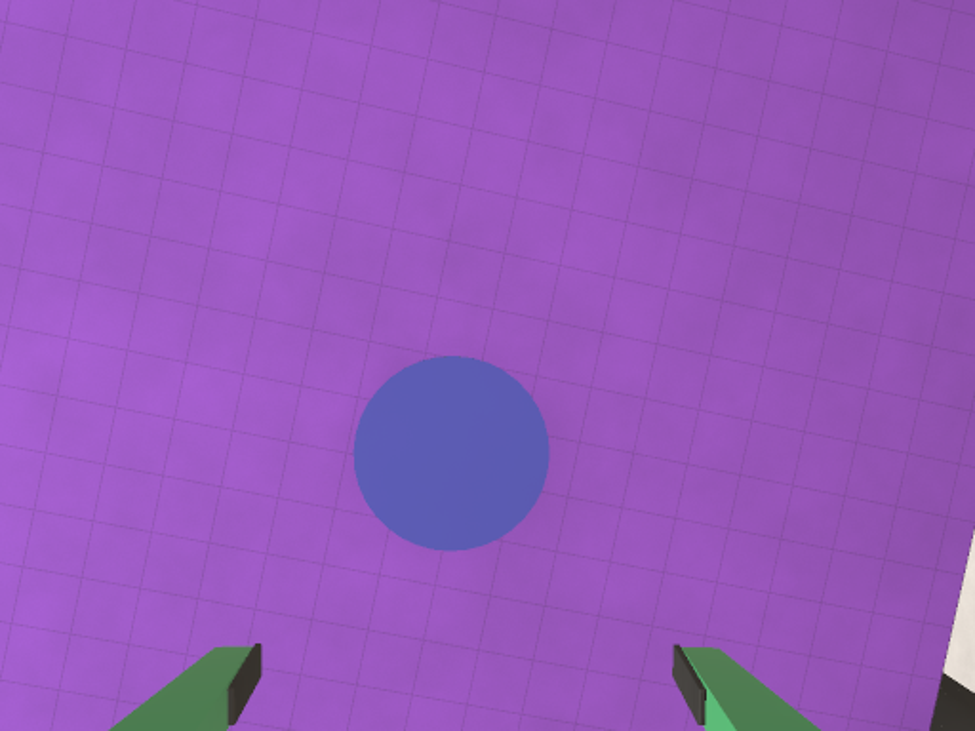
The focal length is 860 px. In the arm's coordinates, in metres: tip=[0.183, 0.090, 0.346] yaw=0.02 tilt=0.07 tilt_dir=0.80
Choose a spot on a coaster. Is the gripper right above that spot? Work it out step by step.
Coaster: at (452, 454)
Spot straight below the gripper: (443, 457)
Offset right in the image ≈ 0.004 m
Offset up in the image ≈ 0.002 m
Image right, in the arm's axes = (cos(yaw), sin(yaw)) = (cos(0.02), sin(0.02)) = (1.000, 0.020)
Image up, in the arm's axes = (-sin(yaw), cos(yaw)) = (-0.020, 1.000)
Move = offset right · image right + offset up · image up = 0.004 · (1.000, 0.020) + 0.002 · (-0.020, 1.000) = (0.004, 0.002) m
Target = tip + move = (0.183, 0.090) + (0.004, 0.002) = (0.187, 0.092) m
Distance to move = √(0.004² + 0.002²) = 0.004 m
Lined up (within 0.02 m)? 0.004 < 0.02, so yes
